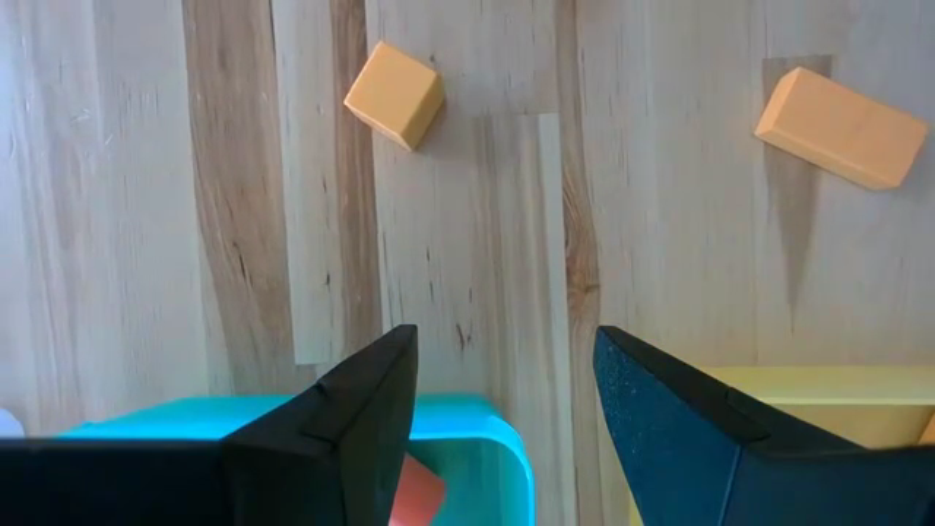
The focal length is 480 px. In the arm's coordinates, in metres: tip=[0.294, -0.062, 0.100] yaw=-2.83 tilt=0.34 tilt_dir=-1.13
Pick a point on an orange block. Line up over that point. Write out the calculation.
Orange block: at (833, 126)
Spot straight below the gripper: (504, 305)
Gap right in the image ~ 0.143 m
Gap up in the image ~ 0.079 m
Image right, in the arm's axes = (cos(yaw), sin(yaw)) = (cos(-2.83), sin(-2.83)) = (-0.952, -0.307)
Image up, in the arm's axes = (-sin(yaw), cos(yaw)) = (0.307, -0.952)
Move = gap right * image right + gap up * image up = 0.143 * (-0.952, -0.307) + 0.079 * (0.307, -0.952) = (-0.112, -0.119) m
New position = tip + move = (0.294, -0.062) + (-0.112, -0.119) = (0.182, -0.181) m
Distance to move = sqrt((-0.112)**2 + (-0.119)**2) = 0.163 m
Lined up before moving (within 0.02 m)? 0.163 >= 0.02, so no
